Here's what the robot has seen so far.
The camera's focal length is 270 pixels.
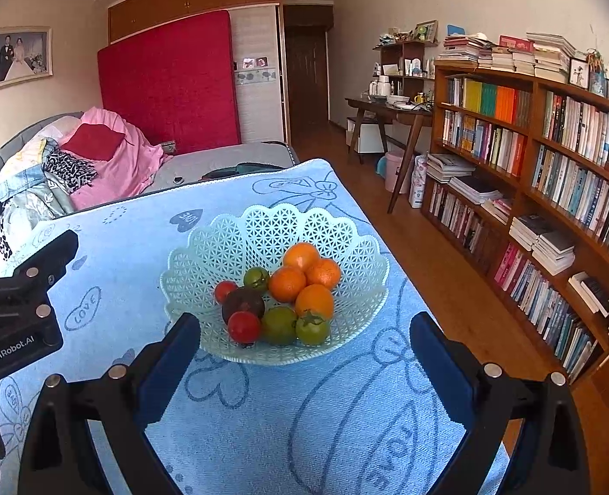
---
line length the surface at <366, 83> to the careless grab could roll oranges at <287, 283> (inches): 142.5
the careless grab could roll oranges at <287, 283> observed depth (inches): 10.0
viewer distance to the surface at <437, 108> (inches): 55.8
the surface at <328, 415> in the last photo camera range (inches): 7.0
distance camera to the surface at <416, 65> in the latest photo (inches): 63.4
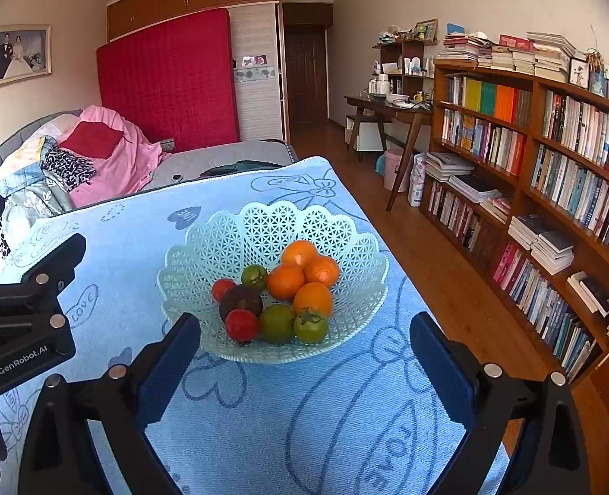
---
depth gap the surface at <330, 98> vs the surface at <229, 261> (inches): 174.0
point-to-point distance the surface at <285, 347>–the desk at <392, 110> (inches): 70.3
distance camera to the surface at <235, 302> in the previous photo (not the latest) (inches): 9.4
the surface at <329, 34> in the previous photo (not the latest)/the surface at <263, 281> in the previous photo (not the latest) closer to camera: surface at <263, 281> in the previous photo (not the latest)
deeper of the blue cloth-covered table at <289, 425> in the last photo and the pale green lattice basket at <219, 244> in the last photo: pale green lattice basket
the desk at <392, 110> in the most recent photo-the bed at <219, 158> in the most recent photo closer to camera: desk
